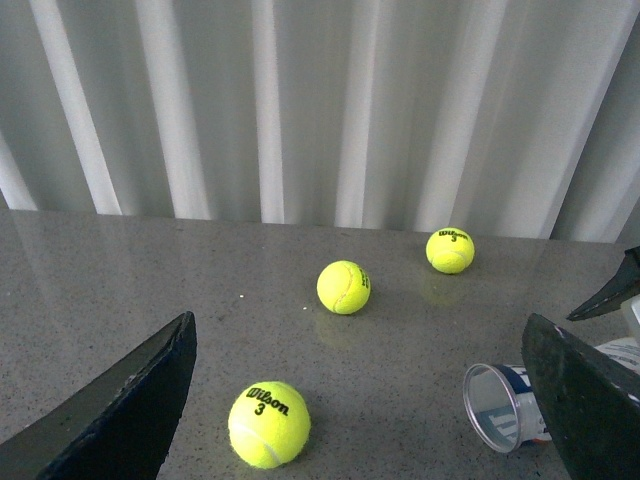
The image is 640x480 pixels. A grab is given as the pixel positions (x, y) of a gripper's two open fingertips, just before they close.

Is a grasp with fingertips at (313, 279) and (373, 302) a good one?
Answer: Yes

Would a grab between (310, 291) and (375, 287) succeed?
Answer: Yes

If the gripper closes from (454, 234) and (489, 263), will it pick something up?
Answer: No

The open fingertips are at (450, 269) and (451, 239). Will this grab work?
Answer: Yes

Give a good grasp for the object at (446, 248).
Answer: [[424, 241], [474, 265]]

